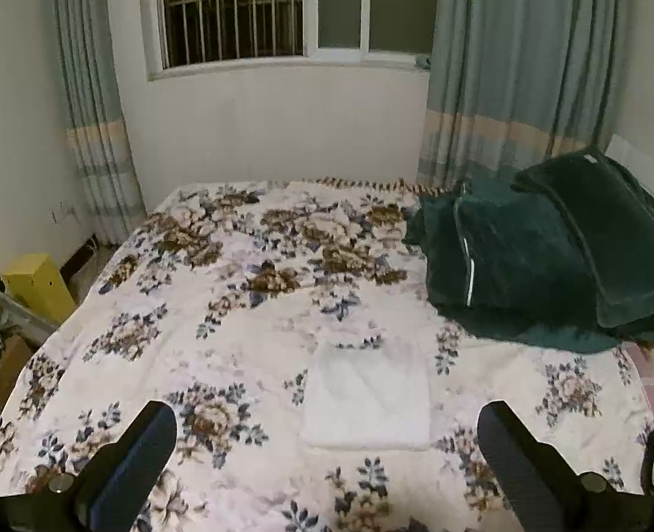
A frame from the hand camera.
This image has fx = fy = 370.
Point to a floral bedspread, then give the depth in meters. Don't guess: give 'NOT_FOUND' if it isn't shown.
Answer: (214, 491), 0.56 metres
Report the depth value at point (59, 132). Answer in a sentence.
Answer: It's 1.59 metres away.
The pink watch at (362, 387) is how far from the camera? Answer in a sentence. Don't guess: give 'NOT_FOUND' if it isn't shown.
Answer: NOT_FOUND
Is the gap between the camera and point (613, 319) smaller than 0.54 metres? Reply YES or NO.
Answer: NO
